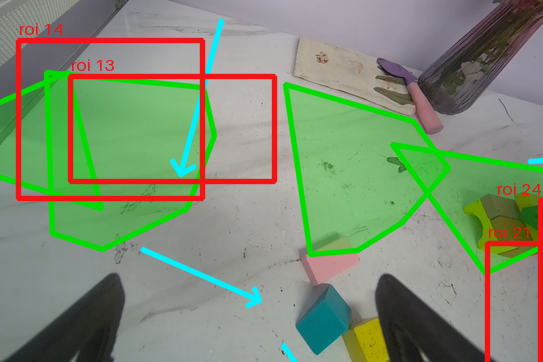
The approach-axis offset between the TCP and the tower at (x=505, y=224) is 176 millimetres.
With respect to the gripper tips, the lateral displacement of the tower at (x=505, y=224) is 320 millimetres to the right.
